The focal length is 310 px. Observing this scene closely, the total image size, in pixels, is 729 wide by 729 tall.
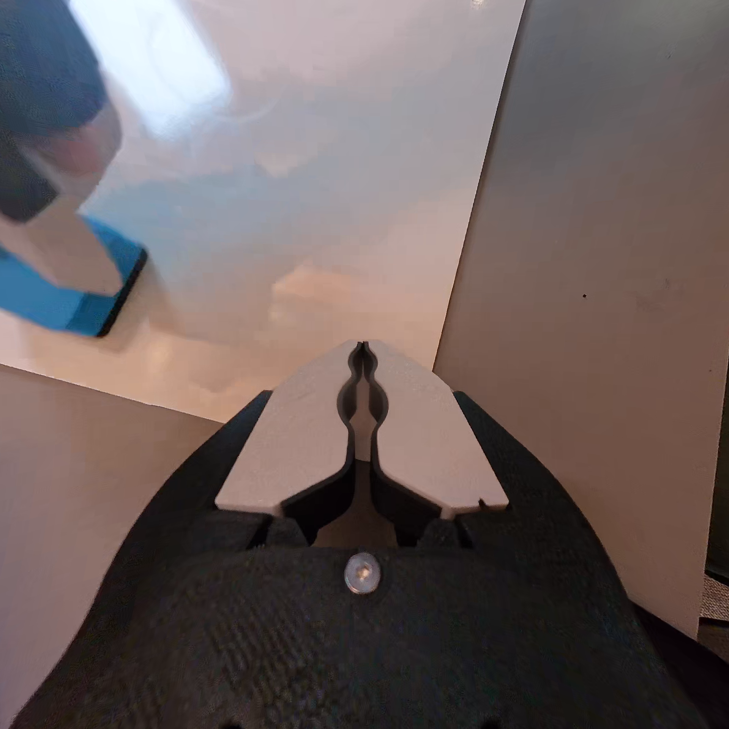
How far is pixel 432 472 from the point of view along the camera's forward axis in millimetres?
71

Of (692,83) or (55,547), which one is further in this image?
(692,83)

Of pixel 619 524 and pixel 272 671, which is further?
pixel 619 524

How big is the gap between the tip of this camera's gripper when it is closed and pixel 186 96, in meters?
0.159

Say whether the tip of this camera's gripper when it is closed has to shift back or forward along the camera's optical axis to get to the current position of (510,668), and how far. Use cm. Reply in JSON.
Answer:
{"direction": "back", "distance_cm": 10.4}

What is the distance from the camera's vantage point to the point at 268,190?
0.155 metres

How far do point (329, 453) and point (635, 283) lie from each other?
0.180 metres

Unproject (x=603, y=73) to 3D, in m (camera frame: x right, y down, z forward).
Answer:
(0.131, -0.159, 0.167)

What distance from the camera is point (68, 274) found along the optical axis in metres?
0.106

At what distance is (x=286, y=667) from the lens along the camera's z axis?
0.041 m

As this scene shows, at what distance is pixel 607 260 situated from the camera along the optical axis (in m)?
0.158

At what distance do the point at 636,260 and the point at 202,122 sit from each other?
9.24 inches

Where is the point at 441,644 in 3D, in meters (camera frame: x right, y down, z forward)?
(0.011, 0.039, 0.043)

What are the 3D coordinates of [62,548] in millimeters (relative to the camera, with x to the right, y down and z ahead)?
(-135, 82, 136)

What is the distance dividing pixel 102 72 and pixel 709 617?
1.316 feet

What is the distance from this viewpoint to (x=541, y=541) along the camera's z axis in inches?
2.30

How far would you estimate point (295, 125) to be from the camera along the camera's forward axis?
15.9 centimetres

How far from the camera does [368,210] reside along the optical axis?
15.6 cm

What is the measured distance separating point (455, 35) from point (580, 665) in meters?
0.254

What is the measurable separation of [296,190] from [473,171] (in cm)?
9.2

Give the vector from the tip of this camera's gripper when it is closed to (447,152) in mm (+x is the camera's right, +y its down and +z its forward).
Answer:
(44, -102, 16)

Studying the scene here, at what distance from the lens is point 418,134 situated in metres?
0.161

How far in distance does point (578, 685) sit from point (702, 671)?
166 mm

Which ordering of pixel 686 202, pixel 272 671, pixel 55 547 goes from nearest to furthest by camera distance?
pixel 272 671, pixel 55 547, pixel 686 202

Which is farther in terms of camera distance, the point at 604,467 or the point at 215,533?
the point at 604,467

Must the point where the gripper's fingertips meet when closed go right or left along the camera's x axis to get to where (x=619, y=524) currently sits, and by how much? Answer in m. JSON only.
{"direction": "right", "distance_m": 0.122}

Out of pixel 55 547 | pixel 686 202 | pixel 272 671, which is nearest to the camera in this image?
pixel 272 671
